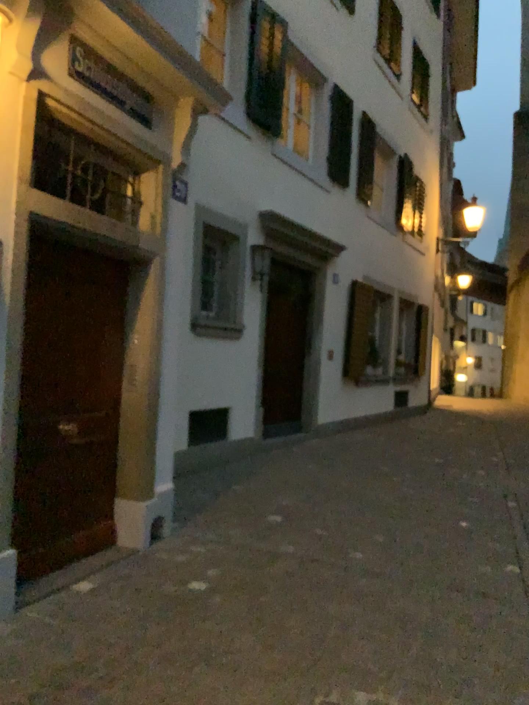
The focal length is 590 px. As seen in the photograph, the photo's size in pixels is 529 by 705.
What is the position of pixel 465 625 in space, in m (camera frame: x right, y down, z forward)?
(1.02, 1.42, 3.00)

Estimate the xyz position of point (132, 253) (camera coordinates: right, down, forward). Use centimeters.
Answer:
(-82, -57, 371)

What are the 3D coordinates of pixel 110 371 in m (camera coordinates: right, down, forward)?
(-0.97, 0.17, 3.77)

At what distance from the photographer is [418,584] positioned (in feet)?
11.4

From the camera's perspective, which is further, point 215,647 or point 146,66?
point 146,66

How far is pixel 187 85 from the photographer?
12.0ft

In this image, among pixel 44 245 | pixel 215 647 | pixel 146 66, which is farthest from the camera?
pixel 146 66

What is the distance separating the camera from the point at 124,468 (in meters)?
3.77

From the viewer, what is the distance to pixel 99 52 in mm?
3143

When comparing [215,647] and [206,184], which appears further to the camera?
[206,184]

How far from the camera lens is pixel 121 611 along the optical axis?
113 inches

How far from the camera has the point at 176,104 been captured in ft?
12.4

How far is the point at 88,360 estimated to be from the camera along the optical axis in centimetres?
353

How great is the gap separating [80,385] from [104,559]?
3.45 ft

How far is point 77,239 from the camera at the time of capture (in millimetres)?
3182

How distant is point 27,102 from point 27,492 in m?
1.87

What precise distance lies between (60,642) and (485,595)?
2302 millimetres

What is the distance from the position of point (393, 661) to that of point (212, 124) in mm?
3869

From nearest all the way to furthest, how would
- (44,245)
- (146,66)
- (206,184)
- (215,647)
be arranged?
(215,647), (44,245), (146,66), (206,184)

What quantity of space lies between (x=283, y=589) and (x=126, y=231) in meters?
2.24

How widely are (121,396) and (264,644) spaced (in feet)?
5.84

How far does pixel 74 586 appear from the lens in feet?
10.2
